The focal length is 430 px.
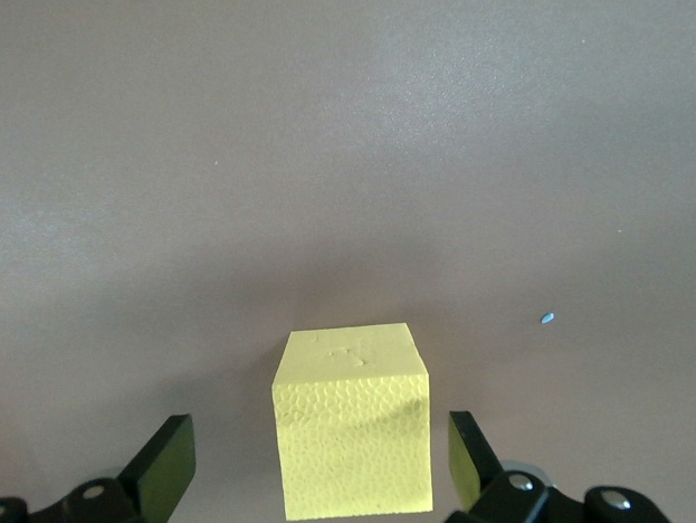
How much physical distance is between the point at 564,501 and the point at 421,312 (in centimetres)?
12.3

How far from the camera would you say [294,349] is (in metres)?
0.199

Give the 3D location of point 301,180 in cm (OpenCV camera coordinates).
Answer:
(-2.3, -3.9, 21.0)

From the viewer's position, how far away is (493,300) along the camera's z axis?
22.0 cm

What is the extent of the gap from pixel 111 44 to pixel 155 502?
0.637 ft

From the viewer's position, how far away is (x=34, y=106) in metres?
0.204

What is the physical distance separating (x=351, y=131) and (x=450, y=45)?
6.0 cm

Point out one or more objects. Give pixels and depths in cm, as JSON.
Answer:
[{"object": "lone yellow block", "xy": [353, 422], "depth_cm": 16.2}]

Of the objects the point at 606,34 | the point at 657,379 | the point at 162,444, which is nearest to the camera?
the point at 162,444

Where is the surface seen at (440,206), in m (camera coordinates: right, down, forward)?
(0.046, -0.027, 0.212)

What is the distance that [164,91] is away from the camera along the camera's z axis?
0.665 ft

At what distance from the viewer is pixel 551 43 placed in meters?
0.199

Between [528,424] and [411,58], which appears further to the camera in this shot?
[528,424]

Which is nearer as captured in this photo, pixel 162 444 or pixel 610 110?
pixel 162 444

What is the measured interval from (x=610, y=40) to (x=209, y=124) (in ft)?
0.630

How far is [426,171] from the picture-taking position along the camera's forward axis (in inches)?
8.24

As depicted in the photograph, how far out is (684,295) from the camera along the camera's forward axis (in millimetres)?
220

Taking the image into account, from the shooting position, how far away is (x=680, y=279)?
0.218 m
